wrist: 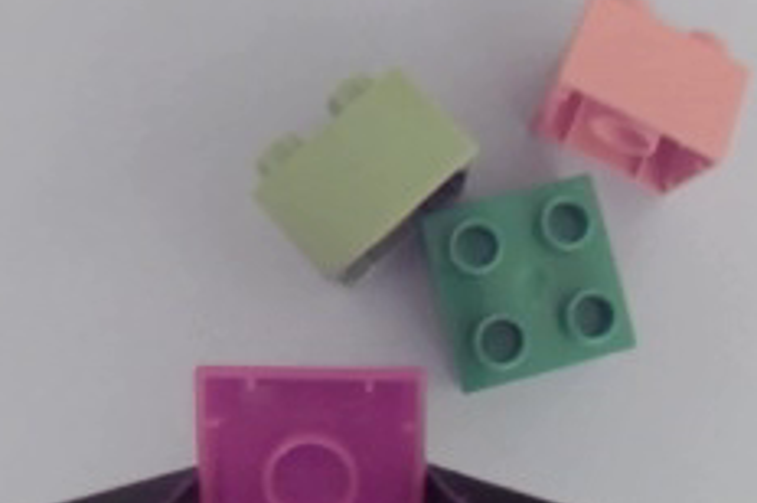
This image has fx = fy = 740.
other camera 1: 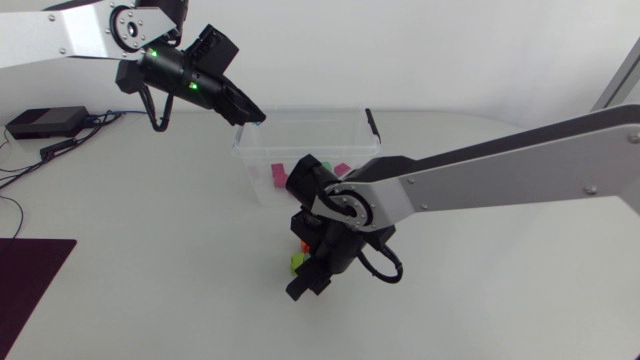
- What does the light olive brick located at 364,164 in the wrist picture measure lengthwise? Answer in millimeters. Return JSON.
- {"estimate_mm": 31}
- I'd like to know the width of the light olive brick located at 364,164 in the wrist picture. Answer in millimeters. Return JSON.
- {"estimate_mm": 21}
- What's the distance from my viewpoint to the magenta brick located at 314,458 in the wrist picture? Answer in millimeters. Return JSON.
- {"estimate_mm": 97}
